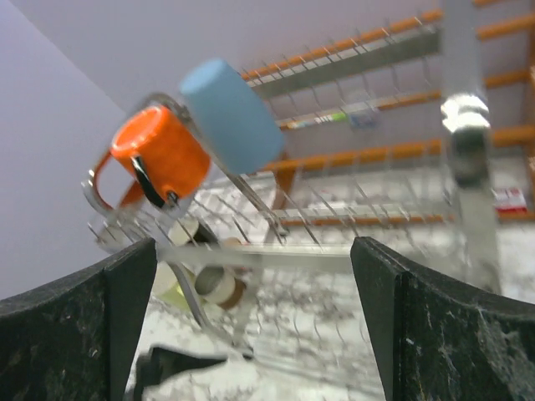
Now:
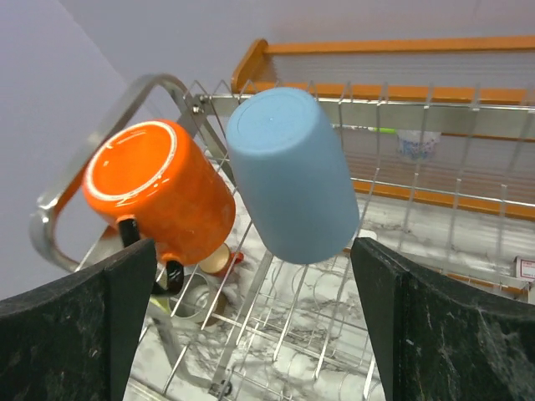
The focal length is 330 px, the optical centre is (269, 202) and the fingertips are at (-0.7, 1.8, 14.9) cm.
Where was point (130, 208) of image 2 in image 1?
[138, 150]
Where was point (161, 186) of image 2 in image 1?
[154, 135]
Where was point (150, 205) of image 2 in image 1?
[149, 147]
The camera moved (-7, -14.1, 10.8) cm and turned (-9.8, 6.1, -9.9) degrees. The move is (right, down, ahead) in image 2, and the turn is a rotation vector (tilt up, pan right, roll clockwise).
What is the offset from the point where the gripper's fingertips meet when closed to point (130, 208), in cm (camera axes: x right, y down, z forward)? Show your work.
Same point in image 1: (138, 150)
Lens distortion: small
With the camera's turn undone = (138, 150) rotated by (9.8, -6.1, 9.9) degrees = (105, 58)
Disparity in y = 58 - 208 = -150 px
Pixels from centre = 58 - 202 = -144 px
Depth = (focal length · move down - pixels from centre · move ahead) / disparity = (330 · (-14.1) - (-144) · 10.8) / (-150) = (-4653 - (-1555.2)) / (-150) = -3097.8 / (-150) = 20.7 cm
Right of the camera = (x - centre x) · depth / focal length = (130 - 269) · 20.7 / 330 = -8.7 cm
Down from the camera = (y - centre y) · depth / focal length = (208 - 202) · 20.7 / 330 = 0.4 cm
Offset = (right, down, depth) - fingertips = (-8.7, 0.4, 20.7) - (-0.7, 1.8, 14.9) = (-8.0, -1.4, 5.8) cm
If I closed now, would that point be between the fingertips? no
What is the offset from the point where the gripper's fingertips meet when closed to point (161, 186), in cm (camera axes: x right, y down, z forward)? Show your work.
Same point in image 1: (154, 135)
Lens distortion: small
With the camera's turn undone = (154, 135) rotated by (9.8, -6.1, 9.9) degrees = (125, 45)
Disparity in y = 45 - 186 = -141 px
Pixels from centre = 45 - 202 = -157 px
Depth = (focal length · move down - pixels from centre · move ahead) / disparity = (330 · (-14.1) - (-157) · 10.8) / (-141) = (-4653 - (-1695.6)) / (-141) = -2957.4 / (-141) = 21.0 cm
Right of the camera = (x - centre x) · depth / focal length = (161 - 269) · 21.0 / 330 = -6.9 cm
Down from the camera = (y - centre y) · depth / focal length = (186 - 202) · 21.0 / 330 = -1.0 cm
Offset = (right, down, depth) - fingertips = (-6.9, -1.0, 21.0) - (-0.7, 1.8, 14.9) = (-6.2, -2.8, 6.1) cm
If I closed now, would that point be between the fingertips? no
